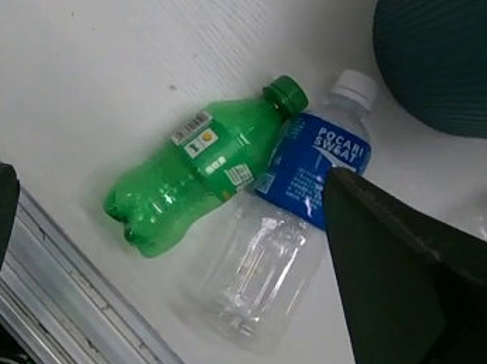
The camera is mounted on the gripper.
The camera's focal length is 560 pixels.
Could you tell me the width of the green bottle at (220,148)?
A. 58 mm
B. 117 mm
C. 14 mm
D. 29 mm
A. 58 mm
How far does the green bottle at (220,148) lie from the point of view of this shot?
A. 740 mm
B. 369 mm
B. 369 mm
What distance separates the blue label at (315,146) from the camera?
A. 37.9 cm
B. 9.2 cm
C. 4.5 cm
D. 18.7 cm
A. 37.9 cm
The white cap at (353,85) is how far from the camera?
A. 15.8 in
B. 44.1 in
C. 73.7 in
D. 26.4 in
A. 15.8 in
